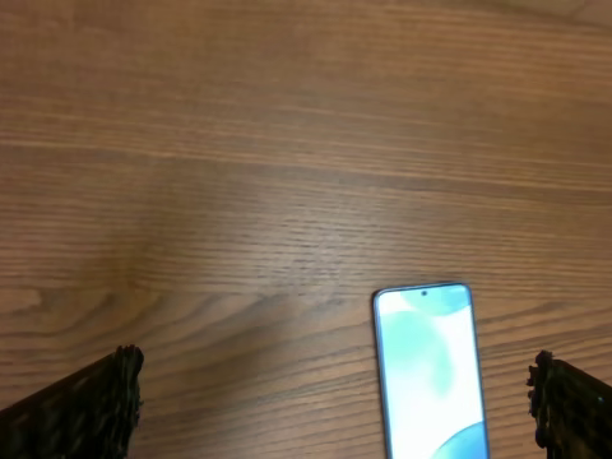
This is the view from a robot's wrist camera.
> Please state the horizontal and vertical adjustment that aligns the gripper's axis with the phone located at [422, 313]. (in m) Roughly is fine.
Right by 0.06 m and down by 0.11 m
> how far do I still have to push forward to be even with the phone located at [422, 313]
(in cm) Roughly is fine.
17 cm
